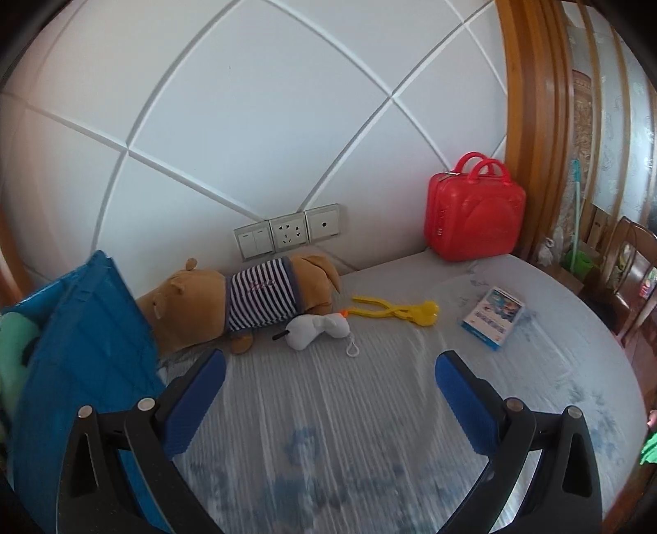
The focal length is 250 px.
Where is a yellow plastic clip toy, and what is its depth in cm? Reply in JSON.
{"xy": [394, 310], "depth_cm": 51.2}
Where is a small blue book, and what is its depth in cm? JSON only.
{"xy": [493, 317], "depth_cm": 45.1}
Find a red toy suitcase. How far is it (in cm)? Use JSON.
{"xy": [474, 220], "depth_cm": 53.3}
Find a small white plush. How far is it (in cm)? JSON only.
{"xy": [316, 331], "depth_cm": 46.1}
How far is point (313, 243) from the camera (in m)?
0.610
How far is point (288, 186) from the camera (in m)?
0.517
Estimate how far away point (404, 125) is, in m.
0.515
